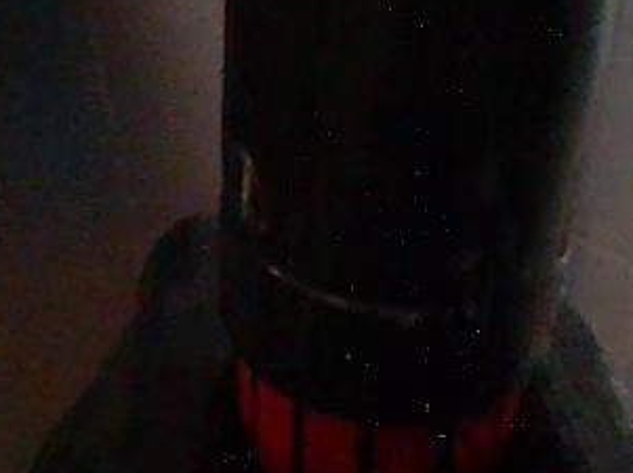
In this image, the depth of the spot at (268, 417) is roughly 6.2 centimeters.
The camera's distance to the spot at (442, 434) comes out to 6.1 centimeters.
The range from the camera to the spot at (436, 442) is 6.1 centimeters.
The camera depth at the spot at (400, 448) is 6.1 centimeters.
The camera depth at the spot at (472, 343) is 5.8 centimeters.
